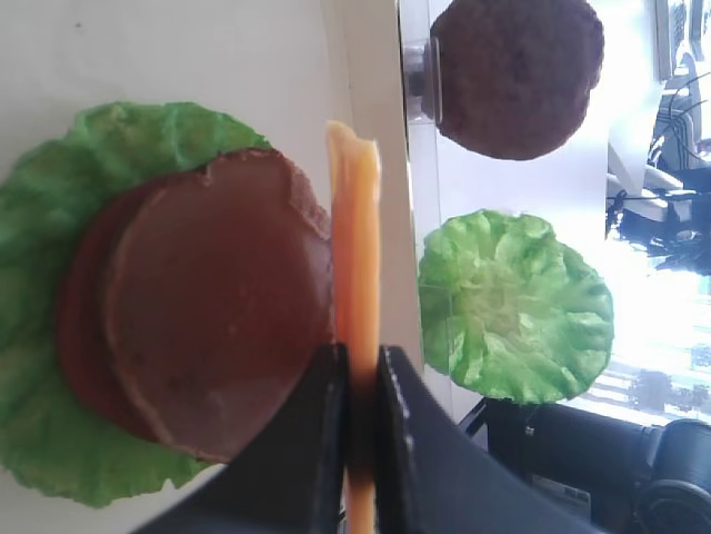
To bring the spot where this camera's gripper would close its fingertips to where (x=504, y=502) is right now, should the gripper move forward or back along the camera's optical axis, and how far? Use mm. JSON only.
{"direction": "back", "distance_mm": 57}

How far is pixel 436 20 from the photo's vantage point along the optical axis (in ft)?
0.918

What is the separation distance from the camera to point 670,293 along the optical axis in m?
3.483

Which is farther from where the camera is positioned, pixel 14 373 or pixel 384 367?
pixel 14 373

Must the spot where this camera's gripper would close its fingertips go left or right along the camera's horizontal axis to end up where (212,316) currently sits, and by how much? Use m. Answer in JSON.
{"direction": "left", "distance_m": 0.041}

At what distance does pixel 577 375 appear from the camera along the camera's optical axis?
0.300m

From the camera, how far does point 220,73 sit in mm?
200

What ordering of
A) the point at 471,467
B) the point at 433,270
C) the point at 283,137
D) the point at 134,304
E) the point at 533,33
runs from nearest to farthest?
the point at 471,467
the point at 134,304
the point at 283,137
the point at 533,33
the point at 433,270

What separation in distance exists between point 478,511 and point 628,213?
4.778 ft

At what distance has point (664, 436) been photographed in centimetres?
44.8

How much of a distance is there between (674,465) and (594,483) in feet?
0.201

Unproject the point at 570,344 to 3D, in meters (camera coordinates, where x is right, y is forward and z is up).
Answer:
(0.116, 0.297, -0.054)

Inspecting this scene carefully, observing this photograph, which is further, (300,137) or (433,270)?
(433,270)

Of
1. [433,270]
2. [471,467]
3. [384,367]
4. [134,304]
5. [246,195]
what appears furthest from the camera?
[433,270]

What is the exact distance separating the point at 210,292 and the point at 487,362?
22.2 cm

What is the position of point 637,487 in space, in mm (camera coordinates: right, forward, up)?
(214, 418, -186)

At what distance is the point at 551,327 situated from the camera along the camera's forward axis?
301 mm

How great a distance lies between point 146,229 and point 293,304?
0.183 ft

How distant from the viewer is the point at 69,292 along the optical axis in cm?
13.7

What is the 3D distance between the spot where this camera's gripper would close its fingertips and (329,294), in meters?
0.068

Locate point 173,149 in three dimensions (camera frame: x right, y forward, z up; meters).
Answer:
(-0.054, 0.162, 0.028)

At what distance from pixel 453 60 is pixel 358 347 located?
215 millimetres

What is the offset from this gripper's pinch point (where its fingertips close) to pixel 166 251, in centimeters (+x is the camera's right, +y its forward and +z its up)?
(-4.9, 1.7, 2.6)

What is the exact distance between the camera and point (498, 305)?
312mm

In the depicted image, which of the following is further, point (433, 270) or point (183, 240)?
point (433, 270)

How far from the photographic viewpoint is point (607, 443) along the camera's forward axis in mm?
445

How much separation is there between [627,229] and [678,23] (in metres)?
0.502
